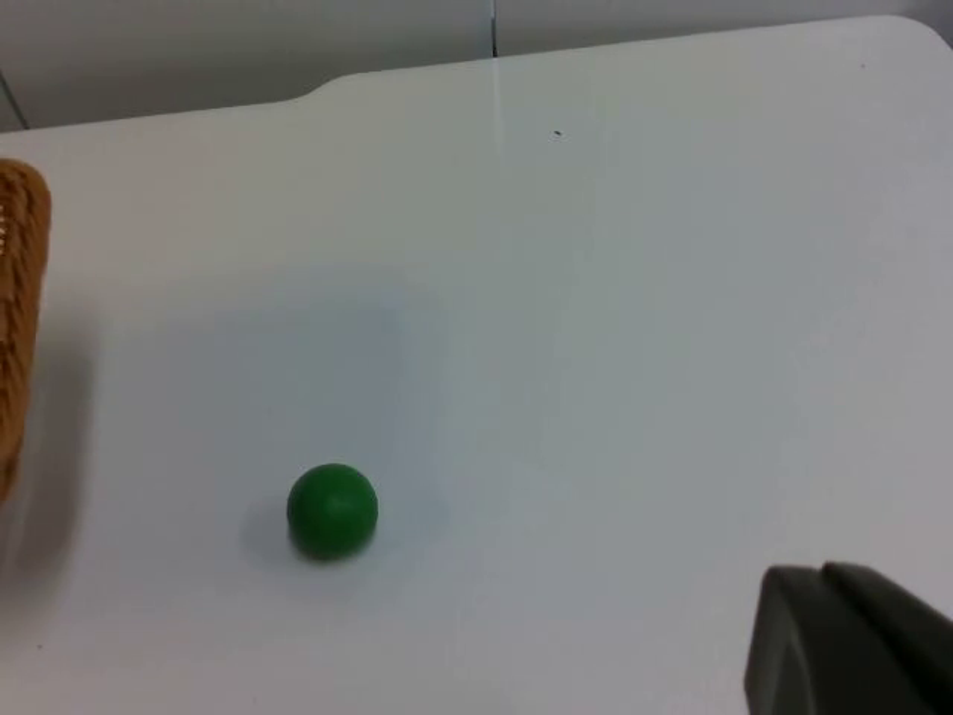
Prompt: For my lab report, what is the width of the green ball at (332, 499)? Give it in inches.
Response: 1.6

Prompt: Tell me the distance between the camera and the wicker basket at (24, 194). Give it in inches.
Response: 17.3

